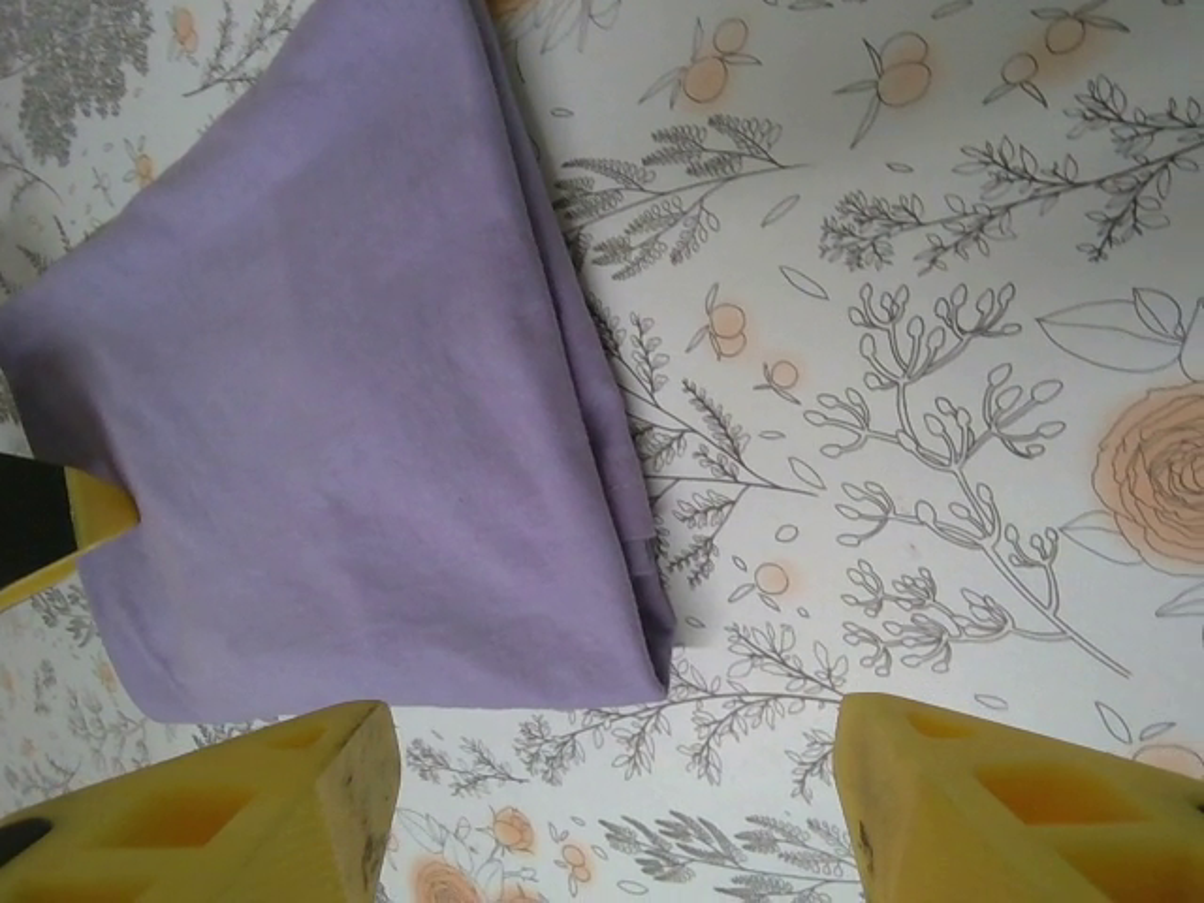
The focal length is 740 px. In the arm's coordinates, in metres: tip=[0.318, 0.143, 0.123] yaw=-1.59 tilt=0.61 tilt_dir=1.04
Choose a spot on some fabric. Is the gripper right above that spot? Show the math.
Fabric: at (328, 348)
Going straight down, the gripper lands at: (835, 531)
Gap right in the image ≈ -0.155 m
Gap up in the image ≈ 0.047 m
Image right, in the arm's axes = (cos(yaw), sin(yaw)) = (cos(-1.59), sin(-1.59)) = (-0.019, -1.000)
Image up, in the arm's axes = (-sin(yaw), cos(yaw)) = (1.000, -0.019)
Move = gap right × image right + gap up × image up = -0.155 × (-0.019, -1.000) + 0.047 × (1.000, -0.019) = (0.050, 0.154) m
New position = tip + move = (0.318, 0.143) + (0.050, 0.154) = (0.368, 0.297) m
Distance to move = √(0.050² + 0.154²) = 0.162 m
Lined up (within 0.02 m)? 0.162 ≥ 0.02, so no
